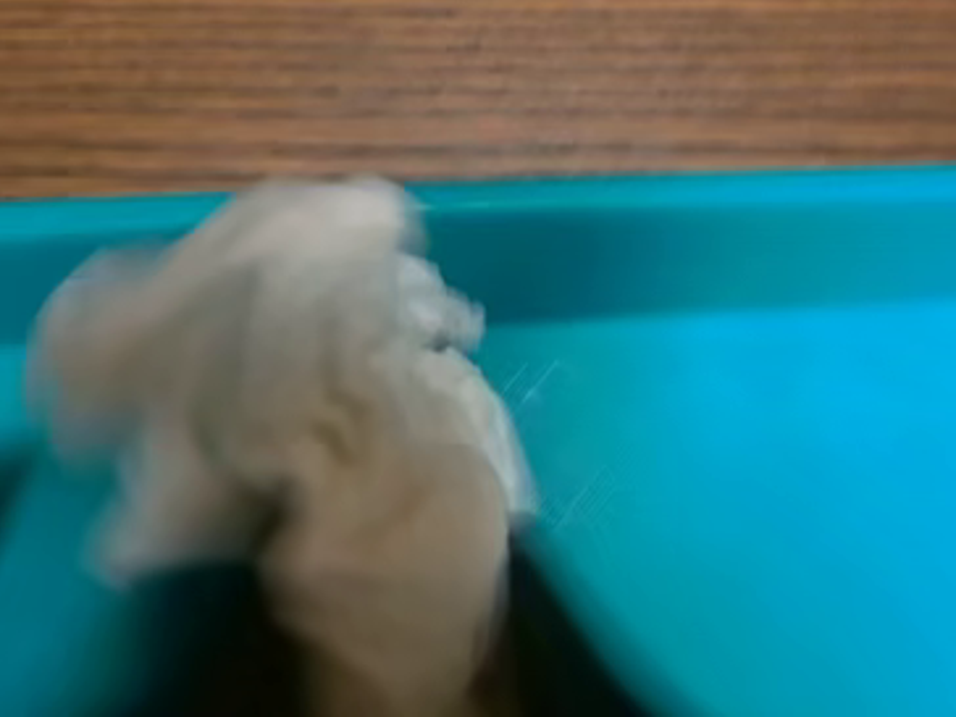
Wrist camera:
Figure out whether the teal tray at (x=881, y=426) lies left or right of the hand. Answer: right
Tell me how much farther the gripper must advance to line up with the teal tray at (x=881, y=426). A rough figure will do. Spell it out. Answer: two centimetres
